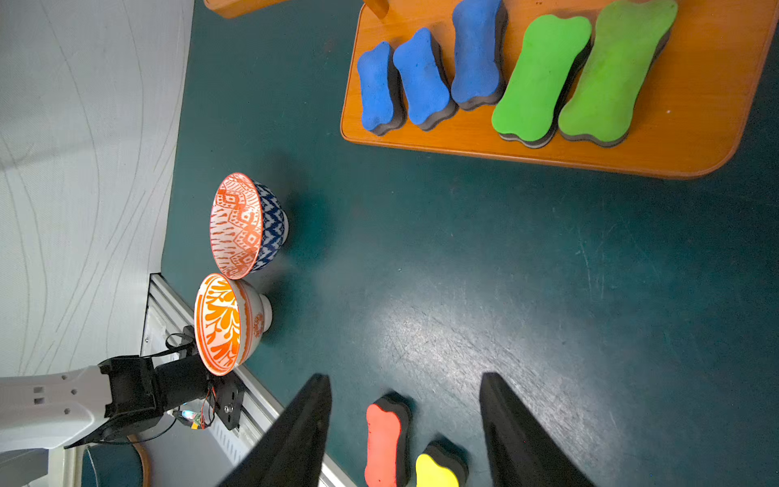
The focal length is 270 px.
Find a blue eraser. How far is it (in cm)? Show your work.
Pixel: (418, 56)
Edges: (402, 85), (445, 73)
Span in pixels = sqrt((445 - 402)^2 + (85 - 73)^2) = 45 px
Real span: about 3.6 cm
Distance from the camera = focal length * real span / span in pixels = 270 * 3.6 / 45 = 21.6 cm
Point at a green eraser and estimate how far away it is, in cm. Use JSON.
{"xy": [631, 26], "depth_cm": 15.2}
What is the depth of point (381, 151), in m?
0.28
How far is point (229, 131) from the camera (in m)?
0.45
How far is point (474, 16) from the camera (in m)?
0.20
